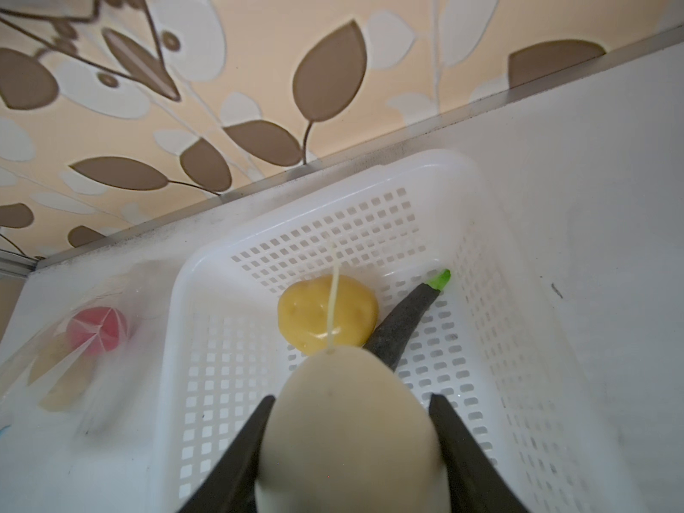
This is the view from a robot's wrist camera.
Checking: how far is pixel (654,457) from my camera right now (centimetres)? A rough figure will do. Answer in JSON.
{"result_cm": 18}
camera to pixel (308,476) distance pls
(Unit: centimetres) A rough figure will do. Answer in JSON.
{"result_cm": 7}
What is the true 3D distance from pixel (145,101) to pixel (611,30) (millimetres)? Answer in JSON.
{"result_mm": 502}
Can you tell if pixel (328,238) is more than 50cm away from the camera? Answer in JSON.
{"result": false}
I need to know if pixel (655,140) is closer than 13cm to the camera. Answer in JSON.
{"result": false}
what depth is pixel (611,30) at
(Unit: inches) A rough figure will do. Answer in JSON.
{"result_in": 11}
